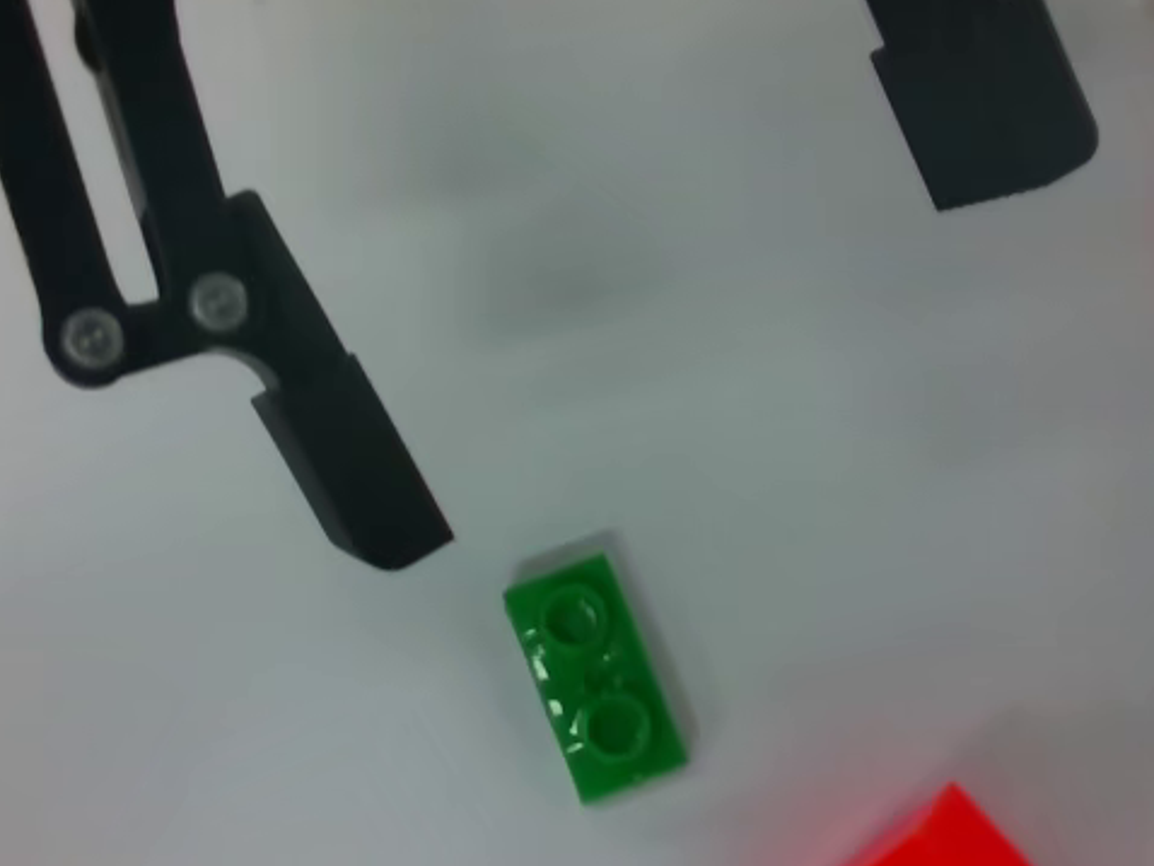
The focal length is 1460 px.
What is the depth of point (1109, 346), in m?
0.214
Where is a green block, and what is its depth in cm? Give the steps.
Pixel: (616, 734)
Opposite edges: (553, 572), (636, 783)
Apparent size = sqrt((636 - 553)^2 + (783 - 572)^2) = 227 px
Real size: about 3.1 cm
Distance from the camera = focal length * real size / apparent size = 1460 * 3.1 / 227 = 19.9 cm
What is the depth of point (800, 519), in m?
0.212
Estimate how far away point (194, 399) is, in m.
0.223
